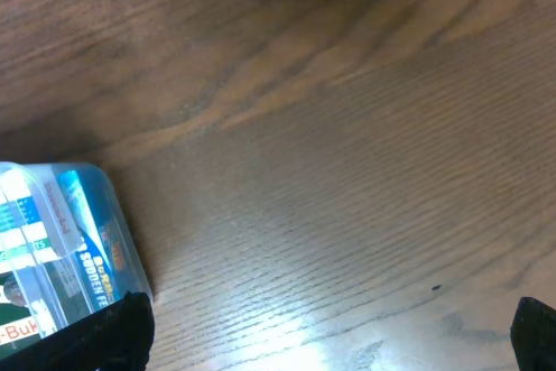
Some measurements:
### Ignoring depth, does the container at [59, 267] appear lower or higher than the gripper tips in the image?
higher

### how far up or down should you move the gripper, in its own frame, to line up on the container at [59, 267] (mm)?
47 mm down

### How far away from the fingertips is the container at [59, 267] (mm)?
178 mm

